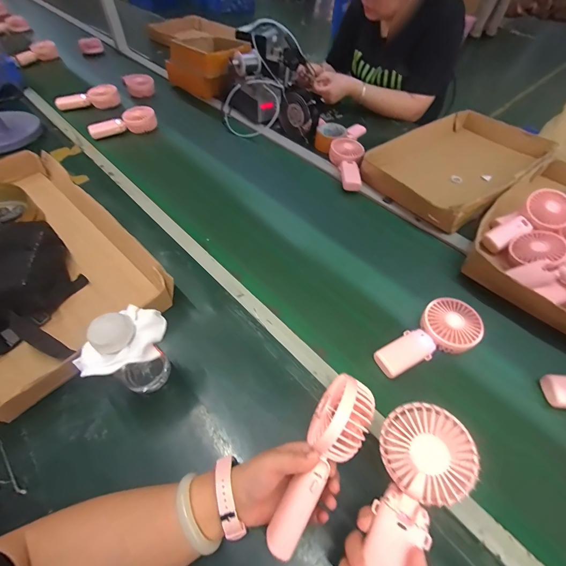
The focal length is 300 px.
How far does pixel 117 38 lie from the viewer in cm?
130.6

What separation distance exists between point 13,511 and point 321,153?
2.972 feet

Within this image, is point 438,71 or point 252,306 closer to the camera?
point 252,306

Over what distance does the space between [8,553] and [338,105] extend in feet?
3.908

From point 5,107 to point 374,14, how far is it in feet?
3.474

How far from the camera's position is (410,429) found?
0.302 meters

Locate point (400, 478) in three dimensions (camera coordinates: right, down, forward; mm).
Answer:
(111, 186, 286)

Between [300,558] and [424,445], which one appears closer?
[424,445]

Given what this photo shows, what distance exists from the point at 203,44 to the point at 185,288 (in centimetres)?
99.5

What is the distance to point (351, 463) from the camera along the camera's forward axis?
0.405 m

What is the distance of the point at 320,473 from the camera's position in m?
0.313

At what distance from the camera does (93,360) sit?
33.4 cm

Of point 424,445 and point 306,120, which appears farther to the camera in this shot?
point 306,120

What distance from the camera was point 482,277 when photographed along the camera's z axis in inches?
21.97

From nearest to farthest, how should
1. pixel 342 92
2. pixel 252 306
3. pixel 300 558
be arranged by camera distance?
pixel 300 558 → pixel 252 306 → pixel 342 92

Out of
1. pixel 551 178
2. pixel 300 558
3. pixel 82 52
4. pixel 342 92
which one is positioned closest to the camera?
pixel 300 558

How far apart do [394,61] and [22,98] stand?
111.3 centimetres

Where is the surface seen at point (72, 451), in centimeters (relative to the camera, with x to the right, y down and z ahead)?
(-27.2, 21.8, 39.1)

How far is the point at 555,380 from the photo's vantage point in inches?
17.69

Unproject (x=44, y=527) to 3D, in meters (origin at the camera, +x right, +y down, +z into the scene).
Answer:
(-0.232, 0.238, 0.294)

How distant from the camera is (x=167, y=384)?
0.444m

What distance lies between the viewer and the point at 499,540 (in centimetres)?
35.0

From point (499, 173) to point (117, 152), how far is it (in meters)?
1.063
